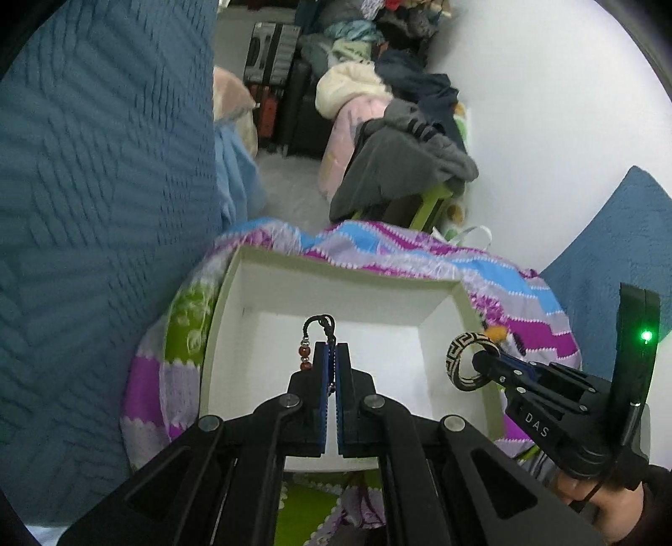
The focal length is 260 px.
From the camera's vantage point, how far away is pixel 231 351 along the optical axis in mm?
240

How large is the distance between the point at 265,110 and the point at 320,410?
162.4 cm

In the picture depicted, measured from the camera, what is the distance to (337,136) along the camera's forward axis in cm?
104.0

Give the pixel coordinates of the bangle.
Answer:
(466,357)

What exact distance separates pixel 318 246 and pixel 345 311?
114 mm

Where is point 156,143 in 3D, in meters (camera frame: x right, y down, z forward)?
(-0.118, -0.093, 0.127)

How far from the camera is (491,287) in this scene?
0.437 metres

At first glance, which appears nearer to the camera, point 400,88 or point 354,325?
point 354,325

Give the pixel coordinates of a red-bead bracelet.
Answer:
(305, 353)

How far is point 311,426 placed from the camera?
7.1cm

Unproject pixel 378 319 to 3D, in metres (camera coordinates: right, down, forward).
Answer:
(0.060, 0.048, 0.323)

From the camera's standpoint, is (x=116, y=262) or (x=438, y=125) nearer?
(x=116, y=262)

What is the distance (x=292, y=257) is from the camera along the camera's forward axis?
0.766 ft

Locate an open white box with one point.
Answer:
(235,294)

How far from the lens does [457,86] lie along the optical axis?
0.874 m

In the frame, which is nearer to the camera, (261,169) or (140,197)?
(140,197)

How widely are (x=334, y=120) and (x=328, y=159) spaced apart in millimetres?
217

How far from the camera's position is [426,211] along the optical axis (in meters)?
0.776

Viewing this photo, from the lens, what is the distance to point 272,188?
1.235 meters

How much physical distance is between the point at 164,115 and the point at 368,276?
0.224 m
